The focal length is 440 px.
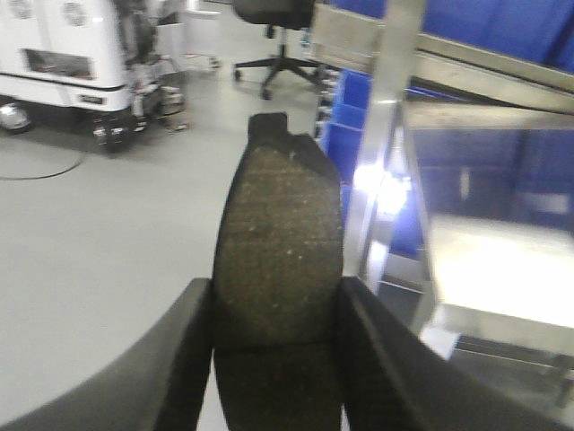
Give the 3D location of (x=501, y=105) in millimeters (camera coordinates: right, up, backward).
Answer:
(423, 169, -835)

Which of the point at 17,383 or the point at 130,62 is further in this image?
the point at 130,62

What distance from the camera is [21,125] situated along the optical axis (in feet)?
7.10

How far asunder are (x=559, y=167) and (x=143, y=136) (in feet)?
6.43

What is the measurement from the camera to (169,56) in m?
2.71

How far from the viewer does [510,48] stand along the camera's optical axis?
0.91 m

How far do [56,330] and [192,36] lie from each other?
2.23 m

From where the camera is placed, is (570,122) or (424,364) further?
(570,122)

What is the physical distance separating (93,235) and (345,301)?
1683 mm

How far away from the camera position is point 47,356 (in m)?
1.21

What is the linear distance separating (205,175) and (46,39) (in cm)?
84.2

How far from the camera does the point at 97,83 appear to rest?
6.175 ft

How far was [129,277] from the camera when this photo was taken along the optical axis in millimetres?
1478

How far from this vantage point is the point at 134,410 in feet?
0.21

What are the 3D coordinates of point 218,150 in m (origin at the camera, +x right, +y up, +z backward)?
(-0.290, 0.228, -2.214)

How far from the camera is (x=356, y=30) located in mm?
837

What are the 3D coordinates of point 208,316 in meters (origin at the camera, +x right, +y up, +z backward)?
(-0.016, -0.028, -0.105)

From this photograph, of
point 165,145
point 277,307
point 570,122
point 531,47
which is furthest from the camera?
point 165,145

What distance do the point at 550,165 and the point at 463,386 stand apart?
696mm

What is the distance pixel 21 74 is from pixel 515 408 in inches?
88.91

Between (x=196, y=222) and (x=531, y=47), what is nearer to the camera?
(x=531, y=47)

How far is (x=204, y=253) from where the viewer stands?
1.59 metres

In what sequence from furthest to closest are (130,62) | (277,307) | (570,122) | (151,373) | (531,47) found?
1. (130,62)
2. (531,47)
3. (570,122)
4. (277,307)
5. (151,373)
